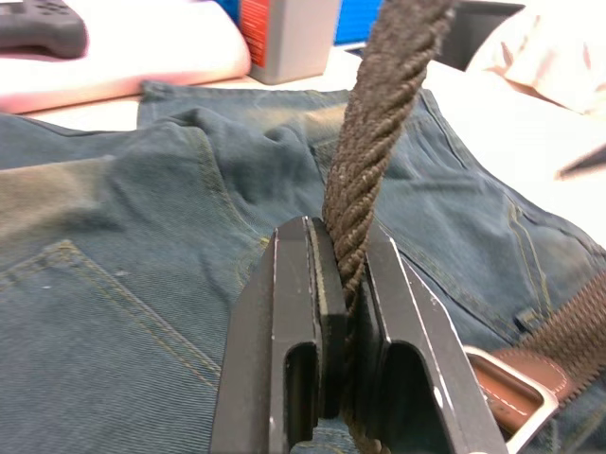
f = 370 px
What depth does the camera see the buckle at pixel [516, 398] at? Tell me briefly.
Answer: The distance between the lens and the buckle at pixel [516, 398] is 13.9 centimeters.
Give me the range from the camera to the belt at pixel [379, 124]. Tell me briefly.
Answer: The belt at pixel [379, 124] lies at roughly 6.7 centimeters from the camera.
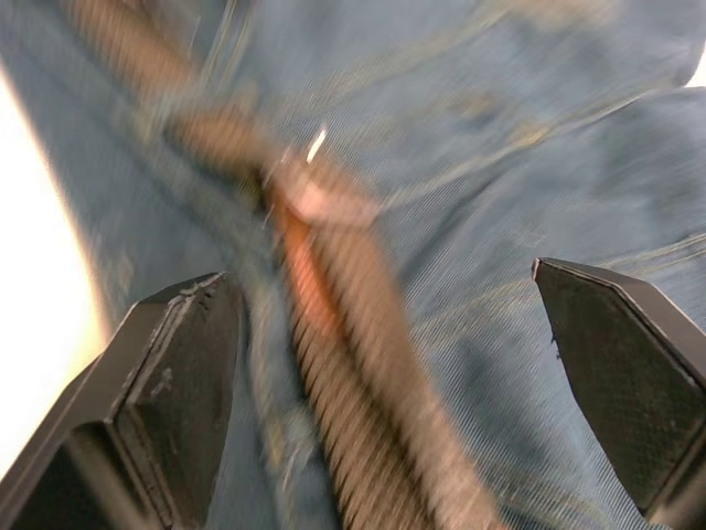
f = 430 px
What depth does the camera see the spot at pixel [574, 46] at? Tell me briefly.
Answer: The distance between the lens and the spot at pixel [574, 46] is 24.9 centimeters.
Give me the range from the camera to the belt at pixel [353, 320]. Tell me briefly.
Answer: The belt at pixel [353, 320] lies at roughly 12.3 centimeters from the camera.
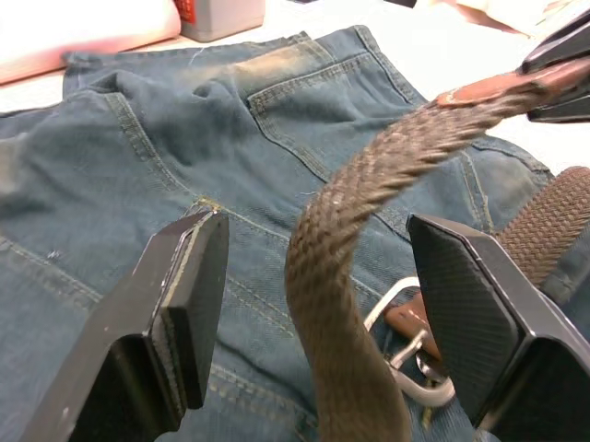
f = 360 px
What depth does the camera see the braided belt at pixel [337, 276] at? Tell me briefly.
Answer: The distance between the lens and the braided belt at pixel [337, 276] is 7.5 centimeters.
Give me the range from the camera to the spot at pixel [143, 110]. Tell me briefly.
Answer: The spot at pixel [143, 110] lies at roughly 25.2 centimeters from the camera.
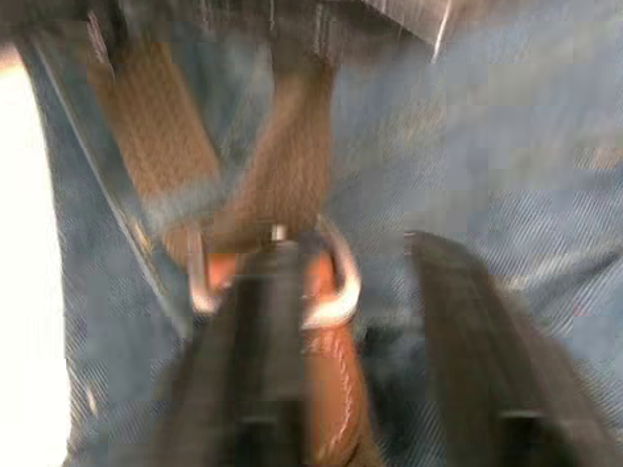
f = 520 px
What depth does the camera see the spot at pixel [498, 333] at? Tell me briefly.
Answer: The distance between the lens and the spot at pixel [498, 333] is 7.1 centimeters.
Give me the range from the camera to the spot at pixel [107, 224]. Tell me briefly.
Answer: The spot at pixel [107, 224] lies at roughly 18.4 centimeters from the camera.
